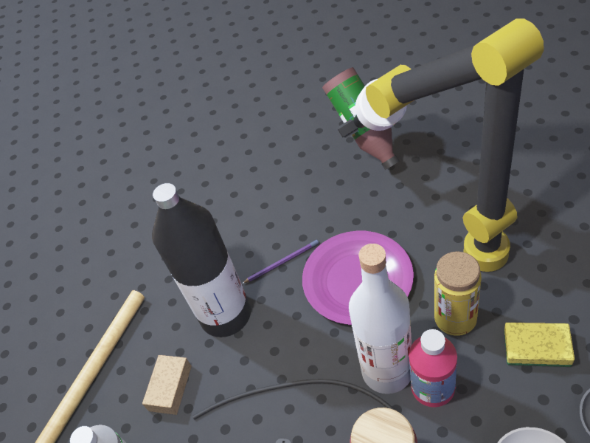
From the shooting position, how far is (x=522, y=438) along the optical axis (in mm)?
853

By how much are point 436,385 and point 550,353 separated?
7.21 inches

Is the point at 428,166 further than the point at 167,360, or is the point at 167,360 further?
the point at 428,166

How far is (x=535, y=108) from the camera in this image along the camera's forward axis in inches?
48.69

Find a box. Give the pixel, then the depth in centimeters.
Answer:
(167,385), 97.8 centimeters

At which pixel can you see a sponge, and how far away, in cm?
(538, 344), 92.4 cm

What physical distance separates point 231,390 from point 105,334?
23.6 cm

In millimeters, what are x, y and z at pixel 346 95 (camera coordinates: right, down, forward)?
(90, -218, 1127)

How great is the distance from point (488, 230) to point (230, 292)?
39.2 cm

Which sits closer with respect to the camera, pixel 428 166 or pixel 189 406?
pixel 189 406

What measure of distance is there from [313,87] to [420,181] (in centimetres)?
35.1

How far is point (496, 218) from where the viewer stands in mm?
950

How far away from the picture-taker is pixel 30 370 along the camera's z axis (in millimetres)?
1069

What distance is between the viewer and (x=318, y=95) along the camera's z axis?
136.3 cm

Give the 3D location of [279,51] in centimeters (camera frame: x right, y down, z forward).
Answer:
(-3.4, -38.7, 147.7)

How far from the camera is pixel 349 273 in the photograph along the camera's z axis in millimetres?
1075

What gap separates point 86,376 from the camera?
1017 mm

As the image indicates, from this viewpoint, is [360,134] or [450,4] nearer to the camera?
[360,134]

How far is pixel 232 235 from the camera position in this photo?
1171 mm
